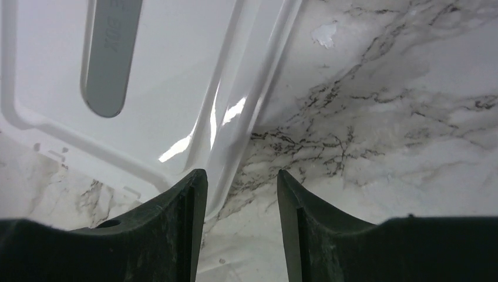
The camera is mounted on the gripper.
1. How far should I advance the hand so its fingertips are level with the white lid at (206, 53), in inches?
3.0
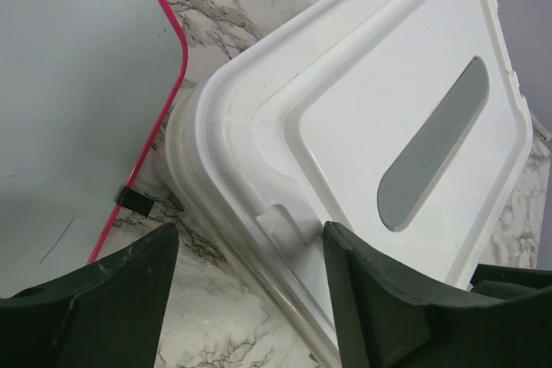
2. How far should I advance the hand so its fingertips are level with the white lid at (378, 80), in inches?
3.0
